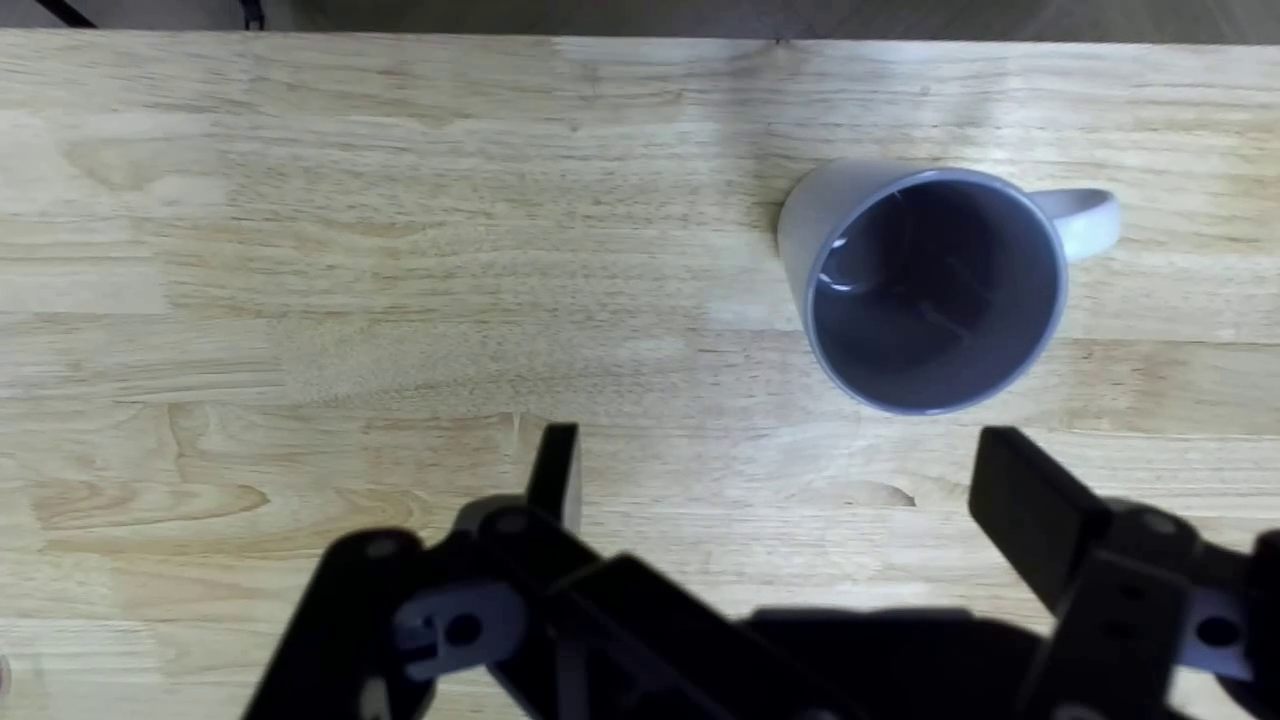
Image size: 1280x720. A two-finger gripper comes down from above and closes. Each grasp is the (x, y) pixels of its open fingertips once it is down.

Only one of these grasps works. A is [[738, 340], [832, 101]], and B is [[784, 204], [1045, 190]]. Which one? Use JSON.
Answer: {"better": "B", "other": "slips"}

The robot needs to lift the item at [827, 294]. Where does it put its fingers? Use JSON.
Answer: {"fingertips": [[809, 367], [924, 139]]}

